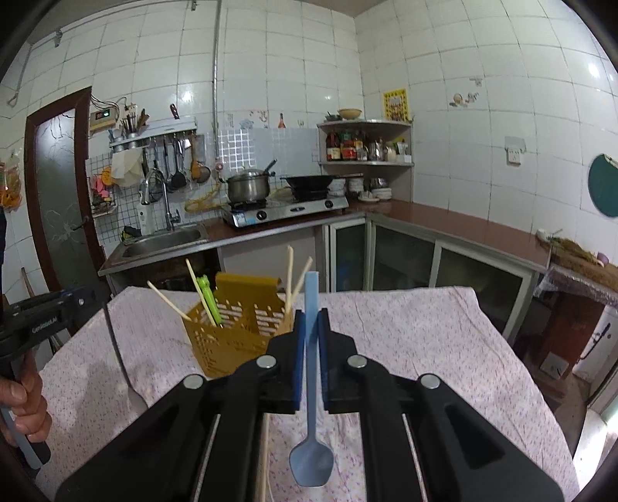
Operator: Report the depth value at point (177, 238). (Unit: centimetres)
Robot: Its depth is about 119.0 centimeters.
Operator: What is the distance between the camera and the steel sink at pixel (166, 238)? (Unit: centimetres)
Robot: The steel sink at pixel (166, 238) sits about 117.6 centimeters away.
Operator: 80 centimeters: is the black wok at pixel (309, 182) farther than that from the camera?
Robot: yep
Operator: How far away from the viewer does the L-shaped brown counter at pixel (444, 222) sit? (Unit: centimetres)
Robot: About 119.7 centimeters from the camera.
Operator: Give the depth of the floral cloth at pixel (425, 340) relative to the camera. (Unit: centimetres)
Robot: Estimated at 41.0 centimeters.
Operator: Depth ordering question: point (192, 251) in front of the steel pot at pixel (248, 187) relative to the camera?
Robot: yep
